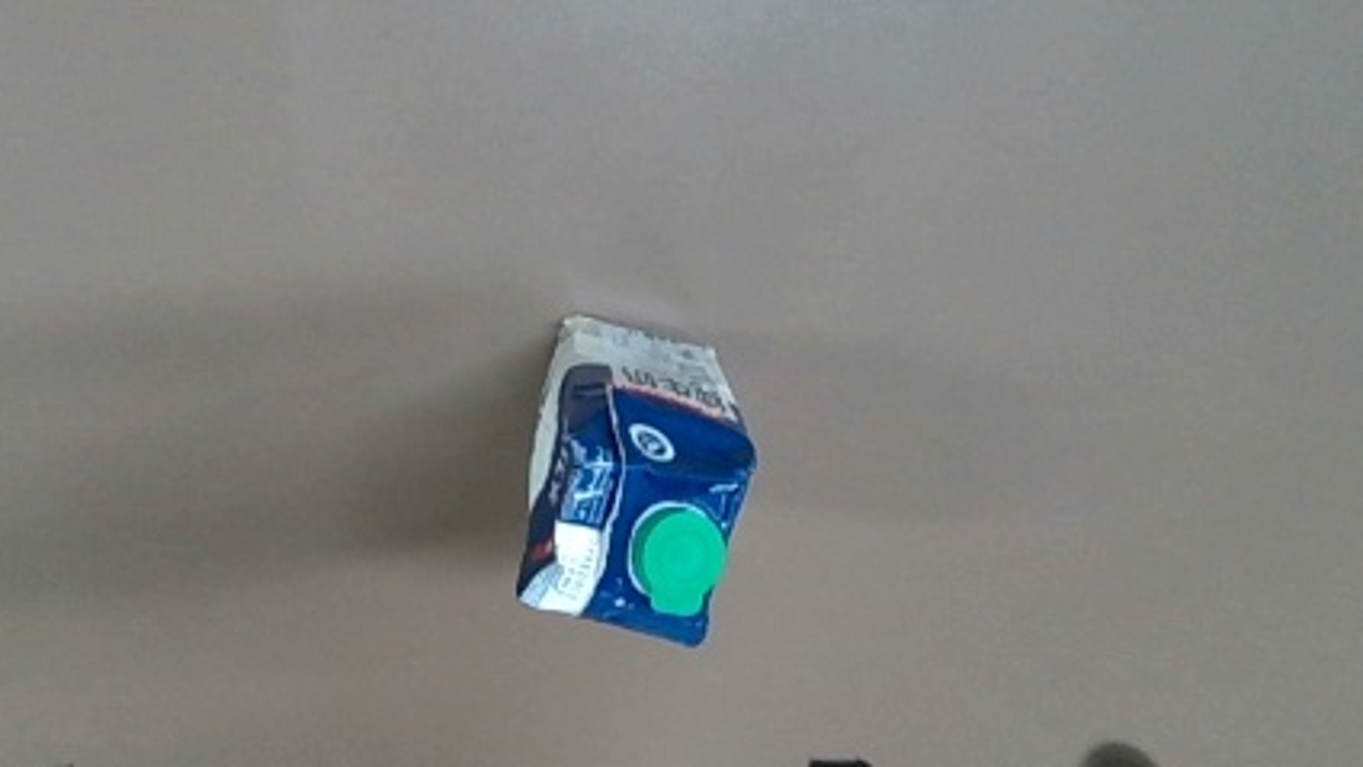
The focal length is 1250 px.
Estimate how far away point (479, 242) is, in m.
0.602
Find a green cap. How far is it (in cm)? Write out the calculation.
Position in the image: (678, 543)
Edges: (652, 604), (698, 512)
Apparent size = √((698 − 652)² + (604 − 512)²) = 103 px
Real size ≈ 3.4 cm
Distance = focal length × real size / apparent size = 1250 × 3.4 / 103 = 41.3 cm
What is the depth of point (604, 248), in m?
0.602
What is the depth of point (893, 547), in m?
0.628
